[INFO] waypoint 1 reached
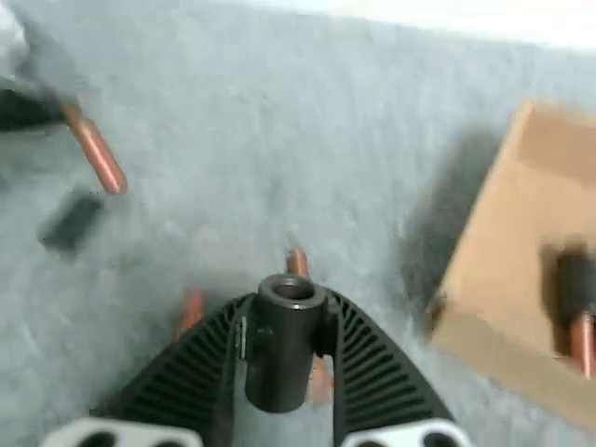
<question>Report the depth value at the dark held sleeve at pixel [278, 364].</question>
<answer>4.6 inches</answer>
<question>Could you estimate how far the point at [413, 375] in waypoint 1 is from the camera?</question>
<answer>3.6 inches</answer>
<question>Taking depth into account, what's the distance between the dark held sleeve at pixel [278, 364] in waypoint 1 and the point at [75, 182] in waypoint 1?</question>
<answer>7.9 inches</answer>
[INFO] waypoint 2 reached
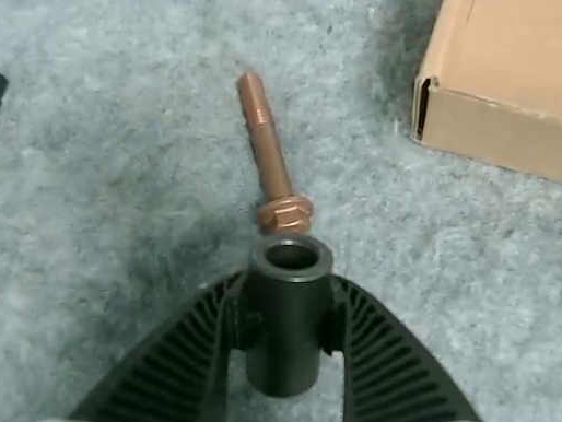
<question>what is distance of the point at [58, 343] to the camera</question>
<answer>7.1 inches</answer>
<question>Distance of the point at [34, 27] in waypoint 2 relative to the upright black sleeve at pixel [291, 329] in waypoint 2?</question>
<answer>8.6 inches</answer>
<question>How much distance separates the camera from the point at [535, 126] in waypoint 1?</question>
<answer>10.1 inches</answer>
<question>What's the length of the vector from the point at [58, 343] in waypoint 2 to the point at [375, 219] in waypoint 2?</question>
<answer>4.7 inches</answer>
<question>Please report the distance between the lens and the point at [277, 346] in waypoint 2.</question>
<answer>4.6 inches</answer>
